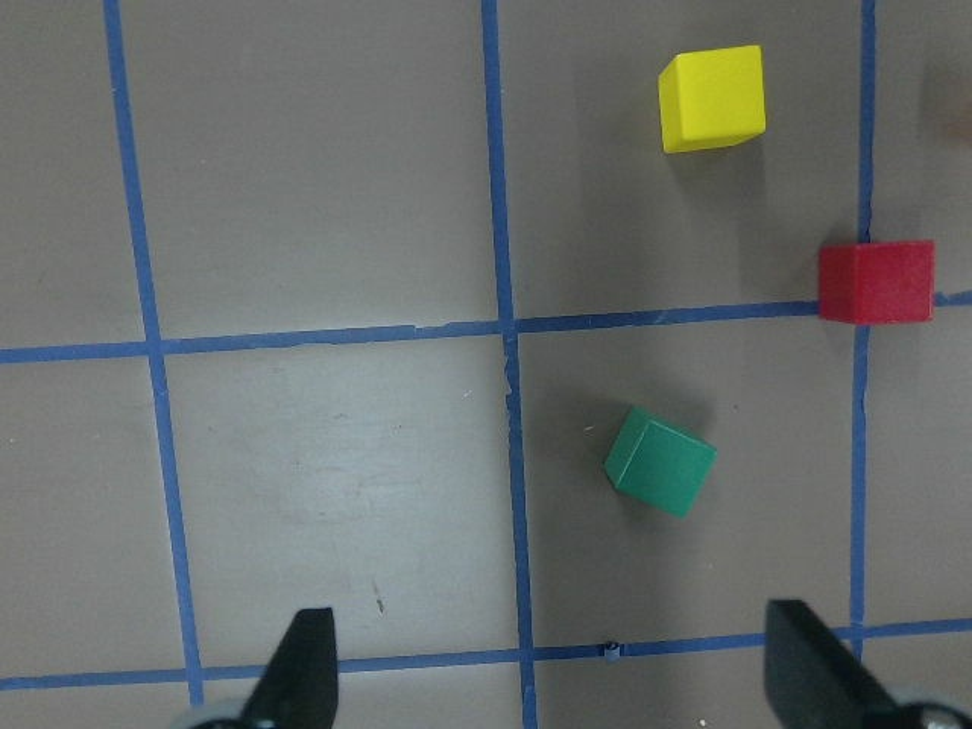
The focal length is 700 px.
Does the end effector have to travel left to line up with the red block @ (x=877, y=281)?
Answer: No.
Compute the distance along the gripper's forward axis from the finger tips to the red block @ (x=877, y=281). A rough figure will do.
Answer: About 0.28 metres, forward only.
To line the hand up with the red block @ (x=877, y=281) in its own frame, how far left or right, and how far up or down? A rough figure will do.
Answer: Go 0.22 metres right and 0.08 metres up.
